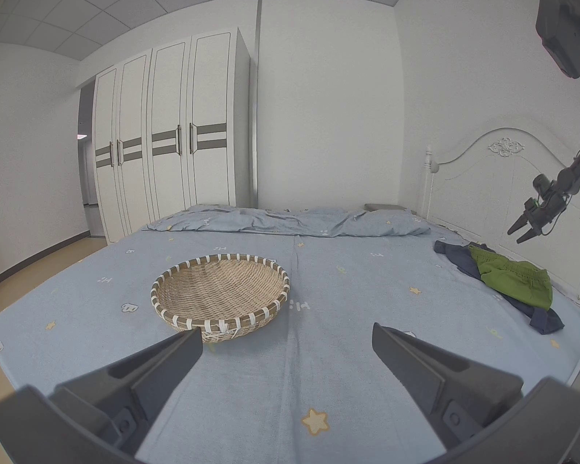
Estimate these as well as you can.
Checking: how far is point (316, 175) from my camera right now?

About 73.4 inches.

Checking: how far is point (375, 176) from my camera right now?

About 72.9 inches.

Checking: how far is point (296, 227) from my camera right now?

About 36.2 inches.

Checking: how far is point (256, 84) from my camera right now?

About 61.4 inches.

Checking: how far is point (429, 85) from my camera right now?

About 43.7 inches.

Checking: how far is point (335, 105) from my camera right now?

About 65.1 inches.

